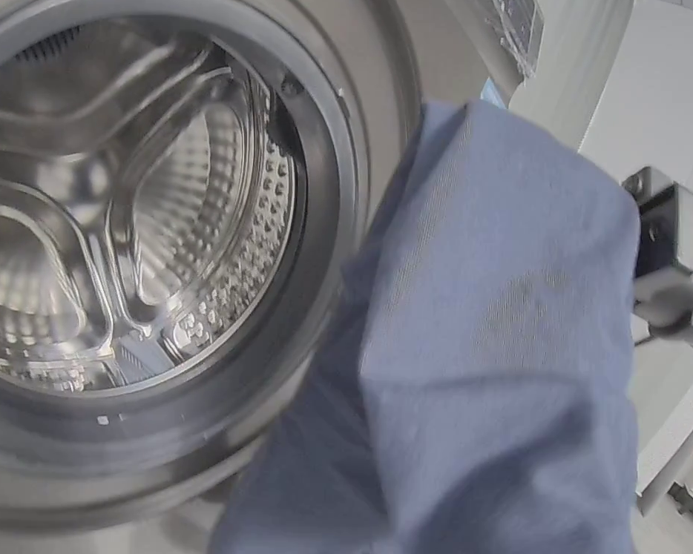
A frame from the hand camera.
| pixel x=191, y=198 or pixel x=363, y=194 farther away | Pixel x=191, y=198. |
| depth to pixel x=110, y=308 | 0.49m. |
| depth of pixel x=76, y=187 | 0.40m. |
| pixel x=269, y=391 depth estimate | 0.33m. |
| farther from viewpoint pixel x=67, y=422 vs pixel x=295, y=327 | Pixel x=295, y=327. |
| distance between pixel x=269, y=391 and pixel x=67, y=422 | 0.18m. |
